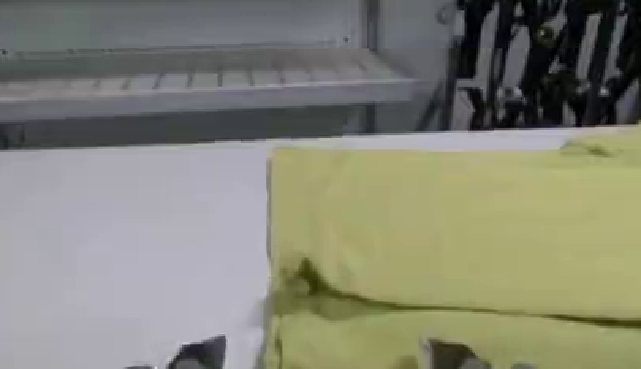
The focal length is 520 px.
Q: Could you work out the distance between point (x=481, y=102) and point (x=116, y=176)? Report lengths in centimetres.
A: I get 91.6 centimetres.
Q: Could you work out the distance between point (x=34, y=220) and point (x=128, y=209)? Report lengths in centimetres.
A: I get 6.4 centimetres.
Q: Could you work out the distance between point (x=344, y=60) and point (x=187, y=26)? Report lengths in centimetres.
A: I get 37.3 centimetres.
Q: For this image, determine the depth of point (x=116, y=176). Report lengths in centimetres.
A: It's 42.4 centimetres away.
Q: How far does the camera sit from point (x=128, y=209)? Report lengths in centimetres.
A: Point (x=128, y=209) sits about 37.0 centimetres away.
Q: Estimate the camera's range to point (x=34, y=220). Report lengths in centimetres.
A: Around 35.2 centimetres.
